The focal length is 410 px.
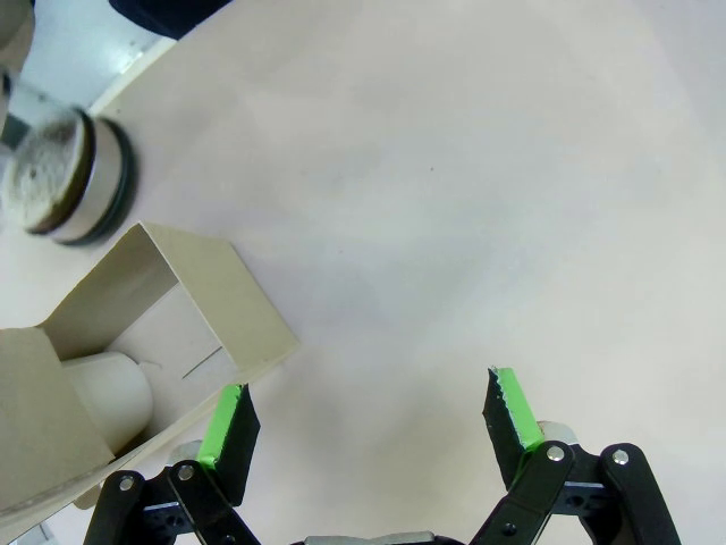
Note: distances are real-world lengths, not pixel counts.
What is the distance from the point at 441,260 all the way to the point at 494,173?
2.49 inches

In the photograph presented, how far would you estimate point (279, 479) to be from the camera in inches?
9.61

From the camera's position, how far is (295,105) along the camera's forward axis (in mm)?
259

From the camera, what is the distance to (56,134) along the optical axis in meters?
0.208

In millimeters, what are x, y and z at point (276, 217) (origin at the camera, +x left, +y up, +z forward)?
(55, 39, 256)

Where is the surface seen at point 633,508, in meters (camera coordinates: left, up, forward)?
(-0.060, -0.051, 0.066)

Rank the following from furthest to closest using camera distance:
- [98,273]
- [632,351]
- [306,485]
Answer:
[306,485], [632,351], [98,273]

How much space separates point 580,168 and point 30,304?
454 mm

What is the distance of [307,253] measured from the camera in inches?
9.88

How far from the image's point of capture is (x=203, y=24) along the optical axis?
27.7 cm

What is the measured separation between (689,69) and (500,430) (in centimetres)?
31.7

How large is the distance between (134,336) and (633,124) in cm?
38.2

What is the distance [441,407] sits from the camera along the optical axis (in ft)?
0.763

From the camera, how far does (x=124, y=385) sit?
0.233 m

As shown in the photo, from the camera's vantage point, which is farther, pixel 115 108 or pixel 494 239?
pixel 115 108

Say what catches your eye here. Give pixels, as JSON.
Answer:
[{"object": "glass jar", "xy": [64, 177]}]

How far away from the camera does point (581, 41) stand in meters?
0.232
